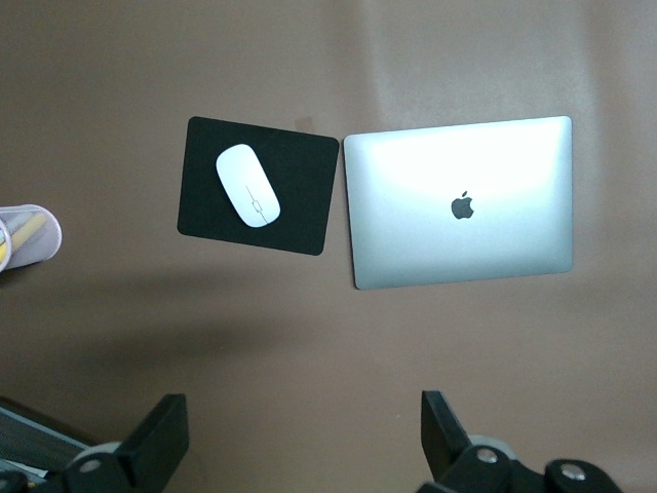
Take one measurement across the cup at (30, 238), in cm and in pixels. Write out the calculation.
Actual size ≈ 8.2 cm
Edge pixels: (30, 204), (30, 263)
Size in pixels = 263 - 204 = 59 px
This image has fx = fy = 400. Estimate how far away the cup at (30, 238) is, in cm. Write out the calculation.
Depth = focal length · actual size / size in pixels = 400 · 8.2 / 59 = 55.6 cm
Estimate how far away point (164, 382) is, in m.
0.585
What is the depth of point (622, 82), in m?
0.516
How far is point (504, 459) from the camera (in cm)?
10.2
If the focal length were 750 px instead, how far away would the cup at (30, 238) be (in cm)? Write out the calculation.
Depth = focal length · actual size / size in pixels = 750 · 8.2 / 59 = 104.2 cm
